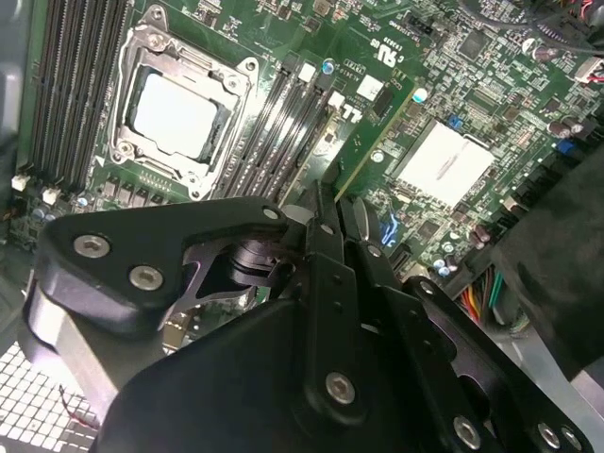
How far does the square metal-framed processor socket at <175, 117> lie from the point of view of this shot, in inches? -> 8.8 in
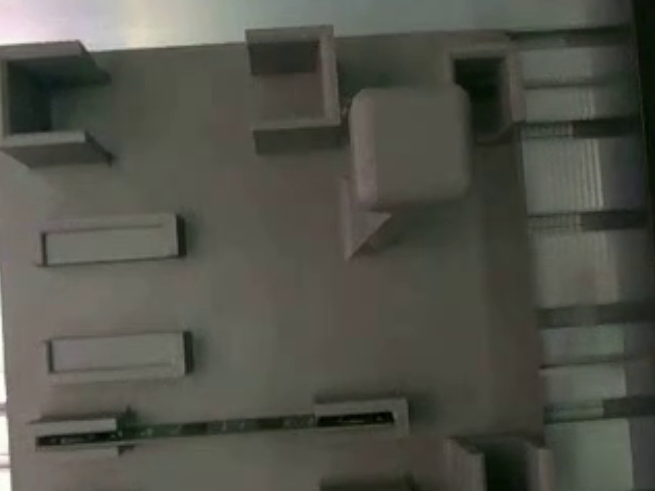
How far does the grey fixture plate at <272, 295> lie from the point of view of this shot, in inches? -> 13.1 in
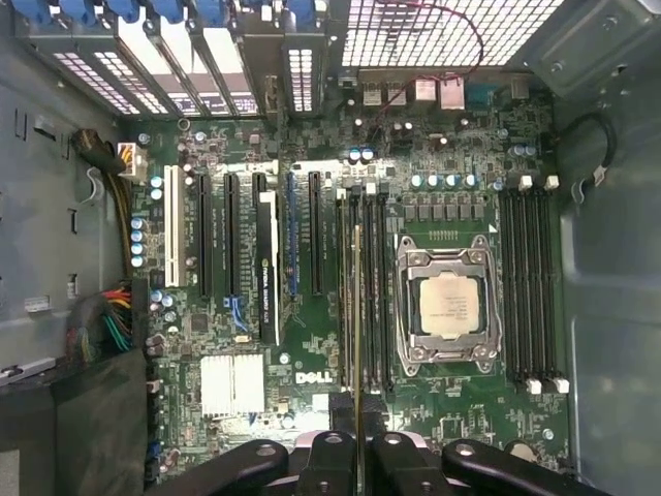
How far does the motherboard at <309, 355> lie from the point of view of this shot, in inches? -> 11.8 in
